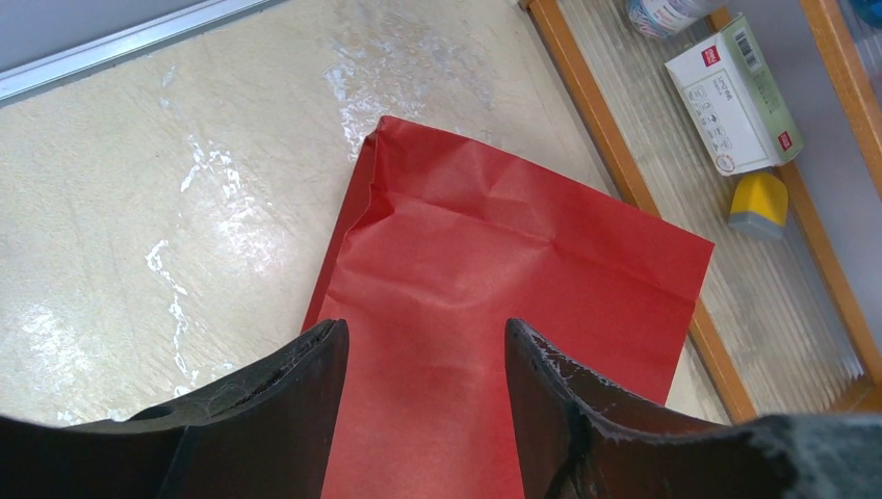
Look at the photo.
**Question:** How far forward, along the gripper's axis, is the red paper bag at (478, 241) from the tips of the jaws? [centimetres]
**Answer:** 9.0 cm forward.

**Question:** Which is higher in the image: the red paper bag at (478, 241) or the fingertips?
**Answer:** In the image, the red paper bag at (478, 241) appears higher than the fingertips.

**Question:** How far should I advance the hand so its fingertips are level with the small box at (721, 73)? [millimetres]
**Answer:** About 247 mm along the axis.

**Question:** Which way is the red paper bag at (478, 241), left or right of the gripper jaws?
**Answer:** Should be right.

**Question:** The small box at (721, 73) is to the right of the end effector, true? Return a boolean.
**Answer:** true

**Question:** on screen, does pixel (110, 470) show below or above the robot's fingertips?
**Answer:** In the photo, pixel (110, 470) is below the robot's fingertips.

